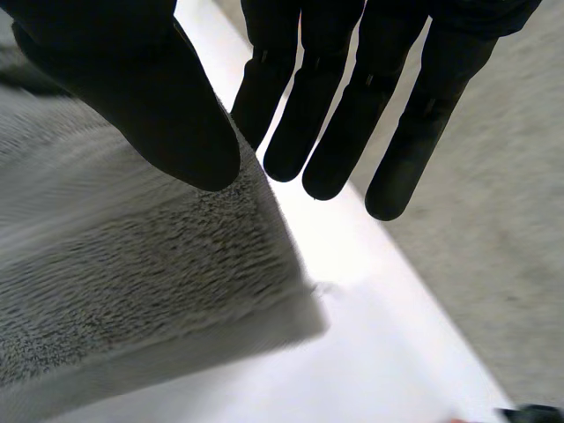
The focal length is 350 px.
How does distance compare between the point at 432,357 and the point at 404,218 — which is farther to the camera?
the point at 404,218

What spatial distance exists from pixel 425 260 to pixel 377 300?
20.1cm

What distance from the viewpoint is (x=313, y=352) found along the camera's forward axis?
0.350 meters

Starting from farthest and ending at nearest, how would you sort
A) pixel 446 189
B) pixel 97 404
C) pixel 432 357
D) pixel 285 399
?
pixel 446 189
pixel 432 357
pixel 285 399
pixel 97 404

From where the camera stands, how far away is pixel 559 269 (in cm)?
52.3

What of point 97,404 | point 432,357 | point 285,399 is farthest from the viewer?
point 432,357

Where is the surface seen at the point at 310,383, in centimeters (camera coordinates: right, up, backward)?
(3.0, -16.4, -32.3)

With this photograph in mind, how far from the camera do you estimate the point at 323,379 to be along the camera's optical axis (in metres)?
0.337

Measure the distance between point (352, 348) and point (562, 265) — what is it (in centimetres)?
37.5

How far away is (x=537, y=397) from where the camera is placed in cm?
55.4

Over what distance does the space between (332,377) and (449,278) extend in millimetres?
373

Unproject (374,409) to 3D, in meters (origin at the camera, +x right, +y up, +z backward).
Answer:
(0.099, -0.208, -0.356)

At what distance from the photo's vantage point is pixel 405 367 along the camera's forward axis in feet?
1.437

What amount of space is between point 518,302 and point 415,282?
0.520ft

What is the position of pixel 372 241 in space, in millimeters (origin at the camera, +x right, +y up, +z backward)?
(163, -57, -609)

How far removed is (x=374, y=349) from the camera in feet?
1.368

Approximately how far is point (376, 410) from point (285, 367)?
0.398ft

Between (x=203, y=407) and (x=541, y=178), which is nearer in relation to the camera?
(x=203, y=407)

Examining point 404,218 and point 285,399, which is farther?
point 404,218

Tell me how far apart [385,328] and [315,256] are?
0.136 metres

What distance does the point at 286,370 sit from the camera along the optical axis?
1.036 ft

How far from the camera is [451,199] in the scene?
606 millimetres

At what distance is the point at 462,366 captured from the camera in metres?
0.543
